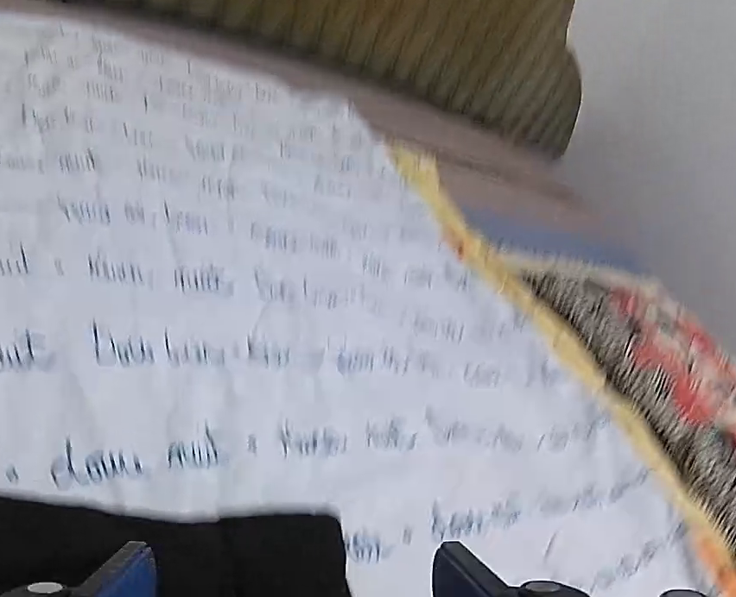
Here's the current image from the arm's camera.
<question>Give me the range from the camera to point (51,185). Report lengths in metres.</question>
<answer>Roughly 0.398 metres from the viewpoint.</answer>
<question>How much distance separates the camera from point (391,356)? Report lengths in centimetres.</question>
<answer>45.8 centimetres, roughly.</answer>
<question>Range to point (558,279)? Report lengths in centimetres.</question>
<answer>Point (558,279) sits about 95.4 centimetres away.</answer>
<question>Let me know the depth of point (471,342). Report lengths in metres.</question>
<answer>About 0.567 metres.</answer>
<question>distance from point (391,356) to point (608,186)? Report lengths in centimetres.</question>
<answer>173.6 centimetres</answer>
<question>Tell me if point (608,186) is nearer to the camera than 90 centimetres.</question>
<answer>nope</answer>
